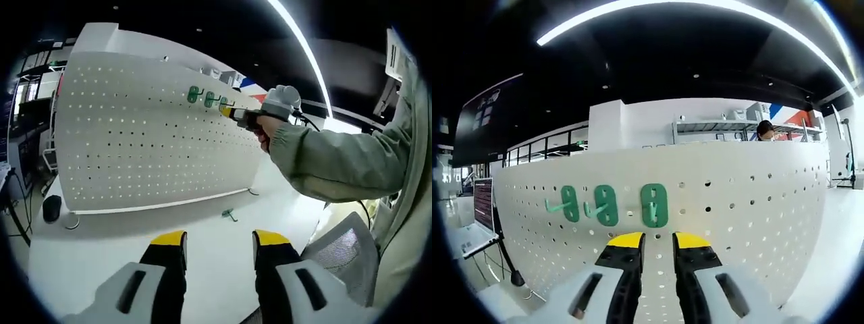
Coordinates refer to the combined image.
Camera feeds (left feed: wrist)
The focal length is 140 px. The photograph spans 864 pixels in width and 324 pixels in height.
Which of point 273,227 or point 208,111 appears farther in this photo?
point 273,227

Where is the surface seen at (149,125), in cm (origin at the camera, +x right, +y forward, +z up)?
(-15.1, 27.8, 8.5)

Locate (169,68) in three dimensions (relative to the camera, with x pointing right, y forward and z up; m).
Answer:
(-0.108, 0.247, 0.213)

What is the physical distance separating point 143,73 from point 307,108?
19.418ft

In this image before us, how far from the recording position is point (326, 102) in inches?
115.22

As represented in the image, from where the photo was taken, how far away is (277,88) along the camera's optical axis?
0.247 meters

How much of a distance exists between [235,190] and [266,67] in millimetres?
3503

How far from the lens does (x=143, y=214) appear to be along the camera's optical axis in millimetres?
324

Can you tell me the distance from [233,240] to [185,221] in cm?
13.5

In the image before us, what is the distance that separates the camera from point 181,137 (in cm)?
34.2

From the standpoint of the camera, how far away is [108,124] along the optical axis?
217 millimetres

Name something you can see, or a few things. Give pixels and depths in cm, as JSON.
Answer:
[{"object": "pegboard", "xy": [148, 142], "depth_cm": 29.2}, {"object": "white table", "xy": [222, 250], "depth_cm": 28.8}]

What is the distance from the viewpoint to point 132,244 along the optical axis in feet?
0.735

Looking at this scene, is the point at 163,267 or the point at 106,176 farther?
the point at 106,176

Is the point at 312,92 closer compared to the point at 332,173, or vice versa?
the point at 332,173

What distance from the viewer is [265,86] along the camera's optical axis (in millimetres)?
3899

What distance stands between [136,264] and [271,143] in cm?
25.4

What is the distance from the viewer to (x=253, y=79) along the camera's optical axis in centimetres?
359.1
